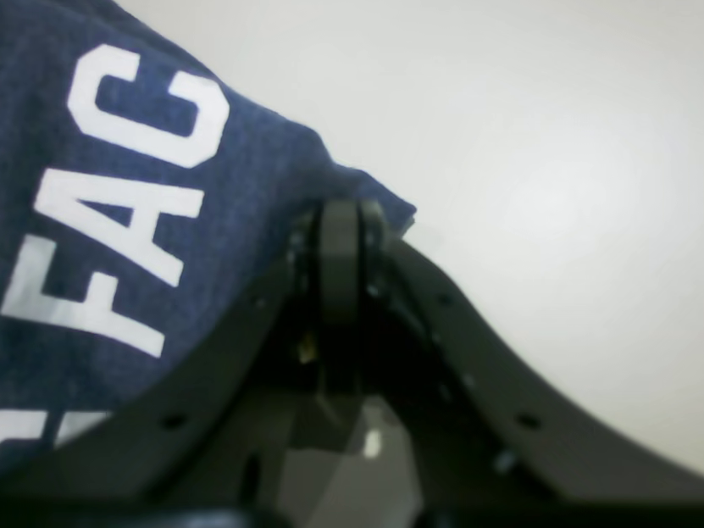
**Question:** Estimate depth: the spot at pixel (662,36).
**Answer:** Somewhere near 11.1 cm.

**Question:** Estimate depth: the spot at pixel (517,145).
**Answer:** Somewhere near 12.2 cm.

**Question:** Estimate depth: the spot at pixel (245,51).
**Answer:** Somewhere near 14.2 cm.

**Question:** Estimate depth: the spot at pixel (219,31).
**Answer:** Somewhere near 14.4 cm.

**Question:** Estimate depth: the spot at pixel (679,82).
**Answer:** Somewhere near 11.1 cm.

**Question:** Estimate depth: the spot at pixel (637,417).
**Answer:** Somewhere near 11.6 cm.

